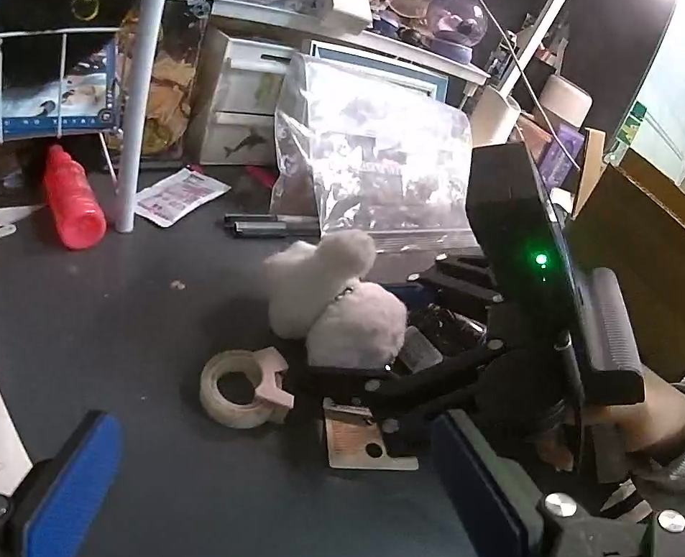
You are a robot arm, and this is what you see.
camera to the spot at column 455, row 107 distance pls
In inches, please. Roughly is fine.
20

camera to the spot at column 435, row 136 distance pls
In inches, please. Roughly is fine.
17

camera to the spot at column 123, row 283 distance pls
In inches, please. Roughly is fine.
10

camera to the spot at column 472, row 492 distance pls
In inches, please. Roughly is fine.
4

